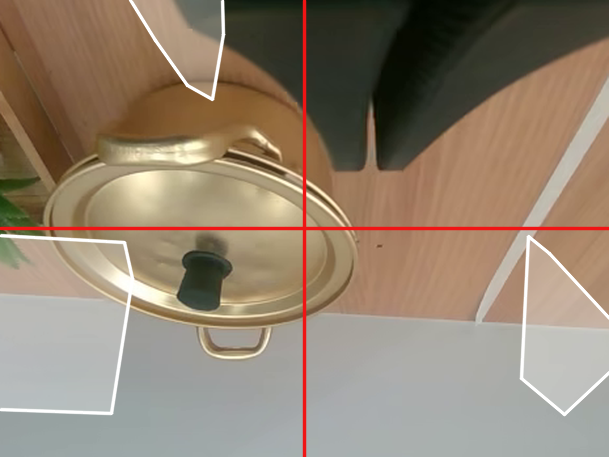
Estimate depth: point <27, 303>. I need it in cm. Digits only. 49.8
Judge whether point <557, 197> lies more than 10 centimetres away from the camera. Yes.
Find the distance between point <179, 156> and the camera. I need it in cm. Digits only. 19.9
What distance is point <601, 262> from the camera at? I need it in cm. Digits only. 39.5
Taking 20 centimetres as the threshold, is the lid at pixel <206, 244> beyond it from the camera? Yes.
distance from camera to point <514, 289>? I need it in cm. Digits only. 43.6
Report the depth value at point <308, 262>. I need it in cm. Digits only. 29.3
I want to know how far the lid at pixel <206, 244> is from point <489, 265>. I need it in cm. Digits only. 24.4
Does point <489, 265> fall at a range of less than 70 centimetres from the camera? Yes.
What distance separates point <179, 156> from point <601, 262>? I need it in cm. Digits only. 34.8
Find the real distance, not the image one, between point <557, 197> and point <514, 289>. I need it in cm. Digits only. 12.4
